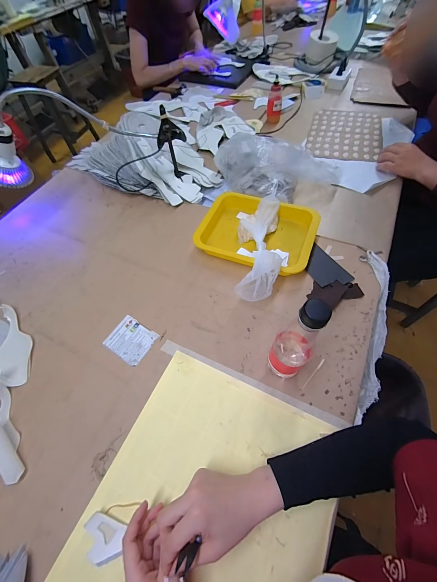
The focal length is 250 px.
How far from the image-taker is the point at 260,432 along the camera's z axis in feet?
1.334

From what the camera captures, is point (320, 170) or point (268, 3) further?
point (268, 3)

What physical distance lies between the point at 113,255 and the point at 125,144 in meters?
0.298

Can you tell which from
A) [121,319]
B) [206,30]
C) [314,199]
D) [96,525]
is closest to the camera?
[96,525]

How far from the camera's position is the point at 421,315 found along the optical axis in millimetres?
1163

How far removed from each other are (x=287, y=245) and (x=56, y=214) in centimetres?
62.8

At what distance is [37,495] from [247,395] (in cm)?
35.1

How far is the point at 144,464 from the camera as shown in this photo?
39.6 cm

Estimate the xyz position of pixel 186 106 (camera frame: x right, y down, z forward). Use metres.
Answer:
(-0.129, -0.739, 0.997)

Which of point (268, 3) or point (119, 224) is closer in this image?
point (119, 224)

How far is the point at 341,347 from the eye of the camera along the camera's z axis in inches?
18.28

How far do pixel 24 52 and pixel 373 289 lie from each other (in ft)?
9.318

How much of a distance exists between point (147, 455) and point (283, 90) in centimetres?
131.6

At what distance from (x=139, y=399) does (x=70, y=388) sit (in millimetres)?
130

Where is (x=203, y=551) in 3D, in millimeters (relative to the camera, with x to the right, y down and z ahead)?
(-16, 288, 286)

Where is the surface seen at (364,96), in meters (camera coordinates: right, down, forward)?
(0.556, -0.743, 0.953)

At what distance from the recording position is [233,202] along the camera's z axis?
646mm

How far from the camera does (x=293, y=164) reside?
2.139ft

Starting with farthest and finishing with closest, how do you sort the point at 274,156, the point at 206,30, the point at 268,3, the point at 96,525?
1. the point at 268,3
2. the point at 206,30
3. the point at 274,156
4. the point at 96,525

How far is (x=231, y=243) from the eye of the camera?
60.7cm

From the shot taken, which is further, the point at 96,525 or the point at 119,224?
the point at 119,224

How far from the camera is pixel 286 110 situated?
3.141 ft

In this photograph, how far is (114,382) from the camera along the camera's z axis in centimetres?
45.9
